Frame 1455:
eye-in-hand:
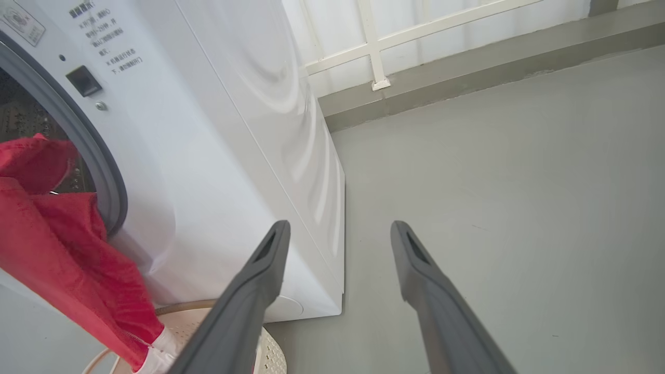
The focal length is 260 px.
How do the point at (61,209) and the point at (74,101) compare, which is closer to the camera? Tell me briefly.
It's the point at (74,101).

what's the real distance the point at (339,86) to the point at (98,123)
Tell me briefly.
Around 36.9 inches, point to point.

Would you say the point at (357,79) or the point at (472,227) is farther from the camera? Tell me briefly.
The point at (357,79) sits farther back.

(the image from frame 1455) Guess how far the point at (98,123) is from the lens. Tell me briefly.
Approximately 9.5 inches.

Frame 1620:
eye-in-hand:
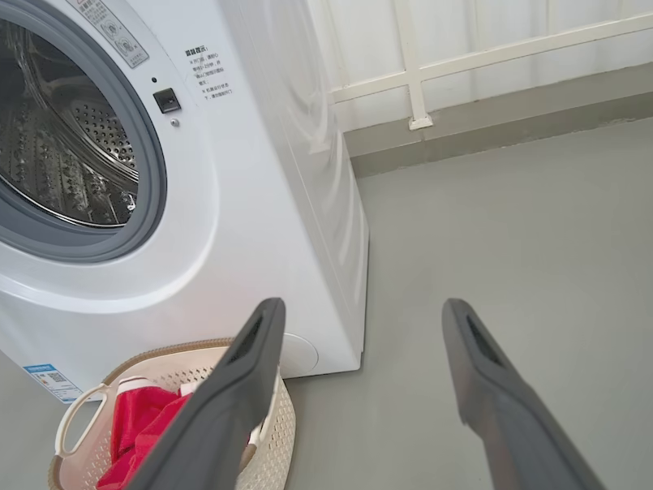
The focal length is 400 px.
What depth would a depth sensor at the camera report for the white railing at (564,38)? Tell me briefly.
The camera is 42.2 inches from the white railing at (564,38).

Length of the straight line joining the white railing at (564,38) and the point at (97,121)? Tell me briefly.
46.8 inches or so.

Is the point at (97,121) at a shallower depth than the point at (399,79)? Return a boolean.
True

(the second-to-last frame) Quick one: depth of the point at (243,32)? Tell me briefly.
It's 12.2 inches away.

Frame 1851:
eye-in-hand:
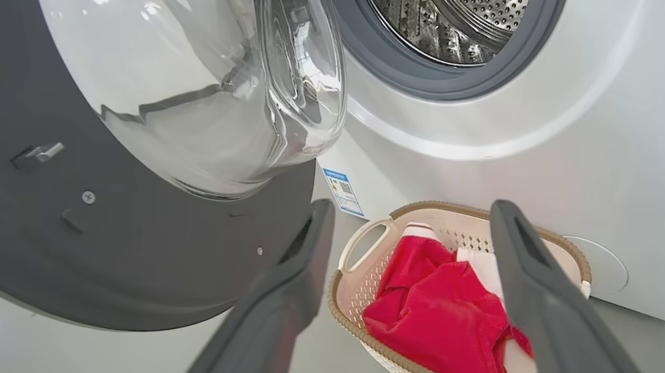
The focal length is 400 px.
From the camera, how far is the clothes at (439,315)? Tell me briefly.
Its depth is about 17.6 inches.

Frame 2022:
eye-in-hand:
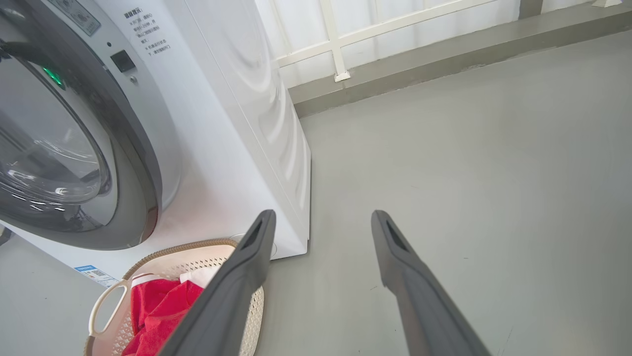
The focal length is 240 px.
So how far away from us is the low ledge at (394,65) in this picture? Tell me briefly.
Roughly 41.9 inches from the viewpoint.

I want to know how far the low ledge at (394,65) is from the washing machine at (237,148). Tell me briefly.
It's about 37.8 inches.

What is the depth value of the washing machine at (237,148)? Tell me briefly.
Somewhere near 14.1 inches.

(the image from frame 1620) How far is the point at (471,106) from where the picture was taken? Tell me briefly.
That's 49.1 inches.

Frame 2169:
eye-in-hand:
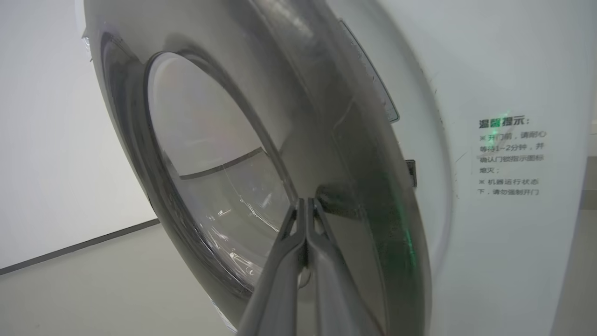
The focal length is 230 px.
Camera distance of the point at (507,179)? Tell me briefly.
Somewhere near 4.6 inches.

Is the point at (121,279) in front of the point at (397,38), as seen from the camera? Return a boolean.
False

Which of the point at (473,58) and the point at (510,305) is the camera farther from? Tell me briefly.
The point at (510,305) is the more distant one.

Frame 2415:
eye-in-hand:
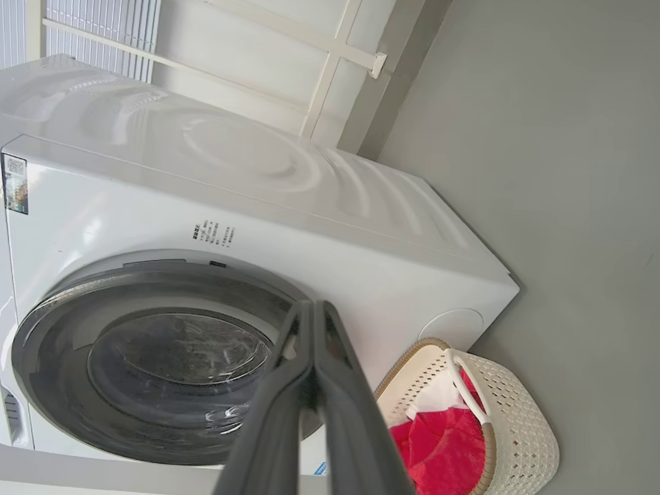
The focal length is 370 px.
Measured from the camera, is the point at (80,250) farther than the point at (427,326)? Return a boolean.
False

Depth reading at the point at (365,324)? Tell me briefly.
Around 21.3 inches.

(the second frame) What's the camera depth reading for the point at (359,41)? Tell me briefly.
Estimated at 45.6 inches.

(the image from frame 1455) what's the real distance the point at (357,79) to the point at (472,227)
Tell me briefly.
31.1 inches or so.

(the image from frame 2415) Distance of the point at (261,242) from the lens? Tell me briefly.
That's 17.5 inches.

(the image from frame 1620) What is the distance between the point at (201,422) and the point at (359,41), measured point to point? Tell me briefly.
Close to 49.7 inches.

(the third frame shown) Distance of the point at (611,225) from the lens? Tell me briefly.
It's 15.5 inches away.

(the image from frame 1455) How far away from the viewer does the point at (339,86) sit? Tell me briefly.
It's roughly 42.0 inches from the lens.

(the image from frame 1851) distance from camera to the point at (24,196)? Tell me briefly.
Maybe 8.4 inches.

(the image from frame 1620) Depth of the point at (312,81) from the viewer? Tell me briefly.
Depth: 24.9 inches.

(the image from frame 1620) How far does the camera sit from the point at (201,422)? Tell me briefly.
2.8 inches.

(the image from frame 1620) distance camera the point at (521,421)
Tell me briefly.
About 2.6 inches.

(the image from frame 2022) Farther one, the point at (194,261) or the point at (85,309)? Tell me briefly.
My answer is the point at (85,309).

